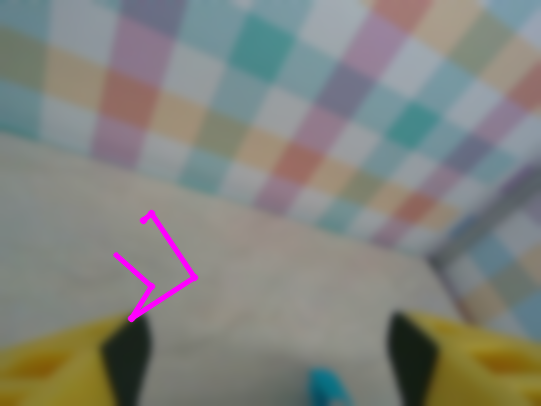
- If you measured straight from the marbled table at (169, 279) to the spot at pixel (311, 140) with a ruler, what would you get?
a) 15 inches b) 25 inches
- a
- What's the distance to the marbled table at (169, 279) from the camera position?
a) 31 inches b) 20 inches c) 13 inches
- b
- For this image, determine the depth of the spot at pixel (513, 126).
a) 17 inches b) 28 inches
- b
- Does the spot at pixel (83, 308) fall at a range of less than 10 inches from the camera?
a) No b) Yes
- a
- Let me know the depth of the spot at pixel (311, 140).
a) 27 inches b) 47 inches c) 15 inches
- a
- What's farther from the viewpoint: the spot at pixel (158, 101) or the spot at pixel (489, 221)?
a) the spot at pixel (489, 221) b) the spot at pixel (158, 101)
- a
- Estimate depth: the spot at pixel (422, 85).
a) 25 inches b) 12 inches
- a
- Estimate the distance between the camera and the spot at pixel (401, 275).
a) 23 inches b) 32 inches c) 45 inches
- b
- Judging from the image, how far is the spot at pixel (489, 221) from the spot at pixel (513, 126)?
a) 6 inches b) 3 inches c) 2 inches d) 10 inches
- d
